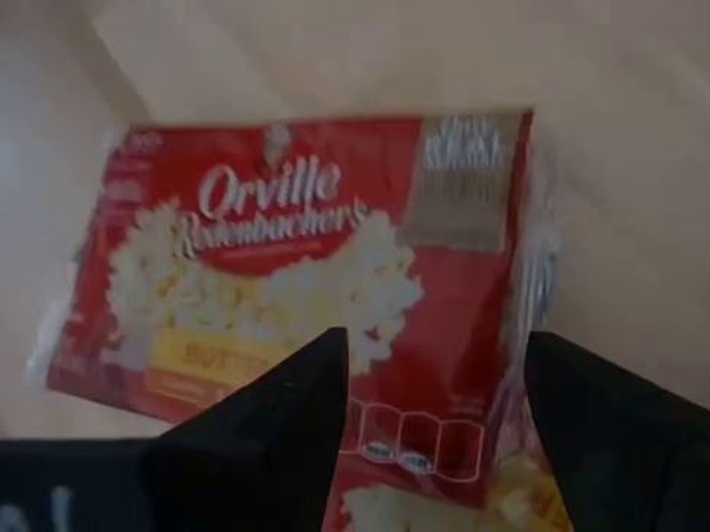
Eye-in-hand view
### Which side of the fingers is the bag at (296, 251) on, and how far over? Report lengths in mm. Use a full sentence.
Compared with the fingertips, the bag at (296, 251) sits off to the side by 43 millimeters left.

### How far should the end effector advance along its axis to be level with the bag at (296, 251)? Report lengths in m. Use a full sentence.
Moving straight along its axis, the tool tip reaches the level of the bag at (296, 251) after 0.046 meters.

